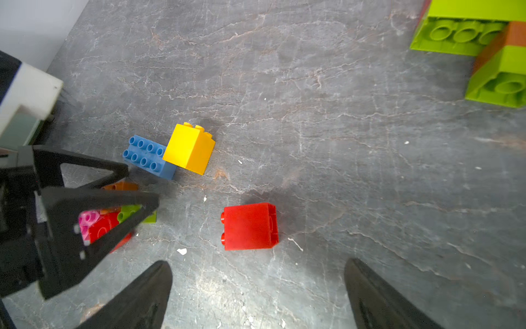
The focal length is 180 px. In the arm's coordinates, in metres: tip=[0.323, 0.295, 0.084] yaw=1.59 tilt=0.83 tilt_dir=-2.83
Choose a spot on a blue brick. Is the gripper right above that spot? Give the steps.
Blue brick: at (143, 154)
Spot straight below the gripper: (283, 252)
Offset right in the image ≈ -0.156 m
Offset up in the image ≈ 0.093 m
Image right, in the arm's axes = (cos(yaw), sin(yaw)) = (cos(1.59), sin(1.59)) = (-0.019, 1.000)
Image up, in the arm's axes = (-sin(yaw), cos(yaw)) = (-1.000, -0.019)
Move = offset right · image right + offset up · image up = -0.156 · (-0.019, 1.000) + 0.093 · (-1.000, -0.019) = (-0.090, -0.158) m
Target = tip + move = (0.323, 0.295) + (-0.090, -0.158) = (0.233, 0.137) m
Length of the move = √((-0.090)² + (-0.158)²) = 0.182 m
Lined up (within 0.02 m)? 0.182 ≥ 0.02, so no
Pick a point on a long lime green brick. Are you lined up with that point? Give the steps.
Long lime green brick: at (459, 25)
Spot straight below the gripper: (283, 252)
Offset right in the image ≈ 0.151 m
Offset up in the image ≈ 0.163 m
Image right, in the arm's axes = (cos(yaw), sin(yaw)) = (cos(1.59), sin(1.59)) = (-0.019, 1.000)
Image up, in the arm's axes = (-sin(yaw), cos(yaw)) = (-1.000, -0.019)
Move = offset right · image right + offset up · image up = 0.151 · (-0.019, 1.000) + 0.163 · (-1.000, -0.019) = (-0.166, 0.148) m
Target = tip + move = (0.323, 0.295) + (-0.166, 0.148) = (0.157, 0.443) m
Length of the move = √((-0.166)² + 0.148²) = 0.222 m
Lined up (within 0.02 m)? 0.222 ≥ 0.02, so no
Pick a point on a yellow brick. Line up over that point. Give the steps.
Yellow brick: at (190, 144)
Spot straight below the gripper: (283, 252)
Offset right in the image ≈ -0.082 m
Offset up in the image ≈ 0.092 m
Image right, in the arm's axes = (cos(yaw), sin(yaw)) = (cos(1.59), sin(1.59)) = (-0.019, 1.000)
Image up, in the arm's axes = (-sin(yaw), cos(yaw)) = (-1.000, -0.019)
Move = offset right · image right + offset up · image up = -0.082 · (-0.019, 1.000) + 0.092 · (-1.000, -0.019) = (-0.090, -0.084) m
Target = tip + move = (0.323, 0.295) + (-0.090, -0.084) = (0.233, 0.211) m
Length of the move = √((-0.090)² + (-0.084)²) = 0.123 m
Lined up to begin with (within 0.02 m)? 0.123 ≥ 0.02, so no
